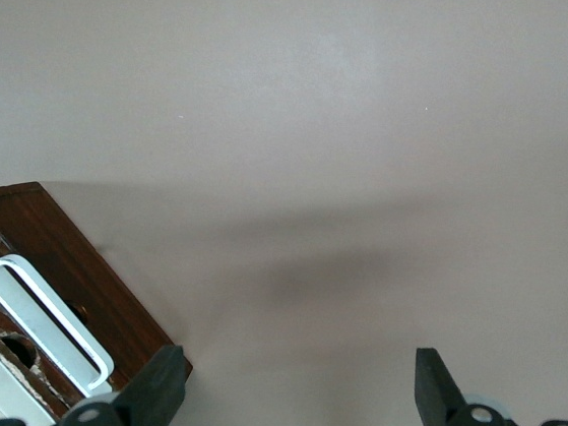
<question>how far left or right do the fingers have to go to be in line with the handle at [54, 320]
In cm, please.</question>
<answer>Just about 27.8 cm left.</answer>
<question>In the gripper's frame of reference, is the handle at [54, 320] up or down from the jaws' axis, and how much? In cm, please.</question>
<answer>It's 11.0 cm down.</answer>
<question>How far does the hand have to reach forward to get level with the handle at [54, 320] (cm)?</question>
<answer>That'd be 24.3 cm.</answer>
